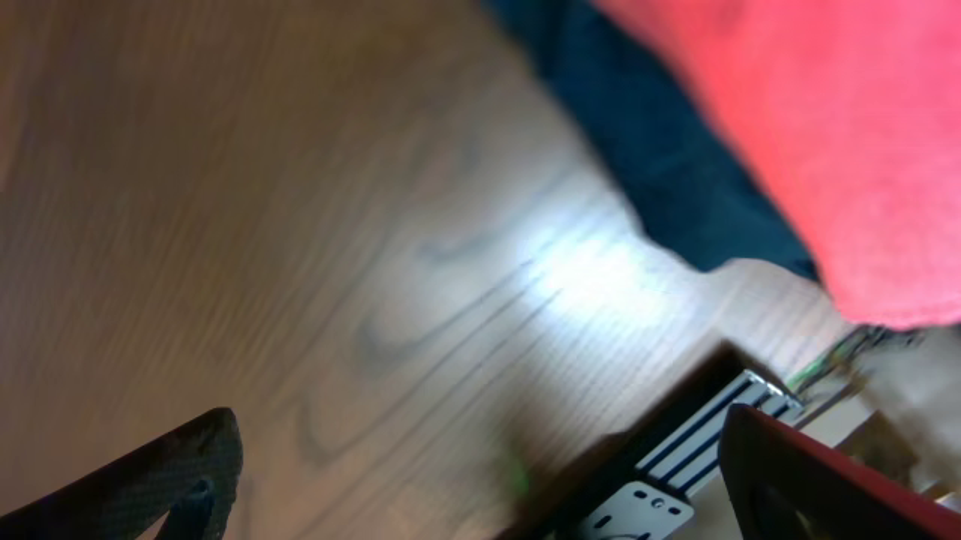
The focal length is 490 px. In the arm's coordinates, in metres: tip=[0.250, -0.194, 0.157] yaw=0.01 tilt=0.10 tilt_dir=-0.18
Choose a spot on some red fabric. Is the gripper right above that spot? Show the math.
Red fabric: at (822, 80)
Spot straight below the gripper: (444, 192)
Offset right in the picture ≈ 0.131 m
Offset up in the picture ≈ 0.059 m
Picture right, in the arm's axes = (cos(yaw), sin(yaw)) = (cos(0.01), sin(0.01)) = (1.000, 0.010)
Picture up, in the arm's axes = (-sin(yaw), cos(yaw)) = (-0.010, 1.000)
Move = offset right * picture right + offset up * picture up = 0.131 * (1.000, 0.010) + 0.059 * (-0.010, 1.000) = (0.130, 0.060) m
New position = tip + move = (0.250, -0.194) + (0.130, 0.060) = (0.380, -0.134) m
Length of the move = sqrt(0.130^2 + 0.060^2) = 0.143 m
Lined up (within 0.02 m)? 0.143 >= 0.02, so no
